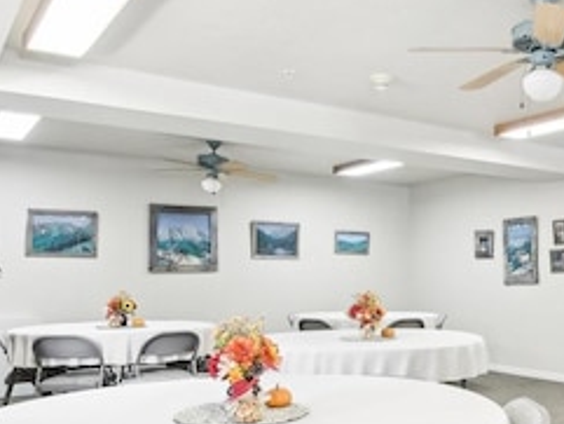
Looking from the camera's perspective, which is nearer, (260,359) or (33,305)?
(260,359)

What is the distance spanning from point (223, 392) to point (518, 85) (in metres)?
3.20

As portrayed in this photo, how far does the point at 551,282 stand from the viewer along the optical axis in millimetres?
7340

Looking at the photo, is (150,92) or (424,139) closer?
(150,92)

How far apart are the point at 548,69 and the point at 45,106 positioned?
331 centimetres

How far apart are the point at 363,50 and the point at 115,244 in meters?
4.65

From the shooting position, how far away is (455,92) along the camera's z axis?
501cm

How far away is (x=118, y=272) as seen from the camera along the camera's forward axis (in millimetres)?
8033

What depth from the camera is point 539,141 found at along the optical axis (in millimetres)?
6579

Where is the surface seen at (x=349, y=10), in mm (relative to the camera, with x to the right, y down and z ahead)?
(381, -1033, 3653)

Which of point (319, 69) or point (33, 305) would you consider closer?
point (319, 69)

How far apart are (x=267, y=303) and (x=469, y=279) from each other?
8.57 ft

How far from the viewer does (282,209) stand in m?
8.93

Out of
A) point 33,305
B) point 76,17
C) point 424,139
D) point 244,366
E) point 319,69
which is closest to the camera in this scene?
point 244,366

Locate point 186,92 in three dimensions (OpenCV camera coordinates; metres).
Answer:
(-0.61, -0.81, 5.13)

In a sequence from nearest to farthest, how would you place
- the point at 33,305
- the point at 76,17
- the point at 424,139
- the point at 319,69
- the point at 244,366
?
the point at 244,366, the point at 76,17, the point at 319,69, the point at 424,139, the point at 33,305

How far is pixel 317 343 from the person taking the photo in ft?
14.4

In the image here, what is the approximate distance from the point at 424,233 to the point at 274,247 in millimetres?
2178

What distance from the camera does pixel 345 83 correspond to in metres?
4.95

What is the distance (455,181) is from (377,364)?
5343mm

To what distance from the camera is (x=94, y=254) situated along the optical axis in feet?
26.1

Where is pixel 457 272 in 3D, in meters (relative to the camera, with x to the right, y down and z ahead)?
(2.36, 0.81, 8.80)

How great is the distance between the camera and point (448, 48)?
388 cm
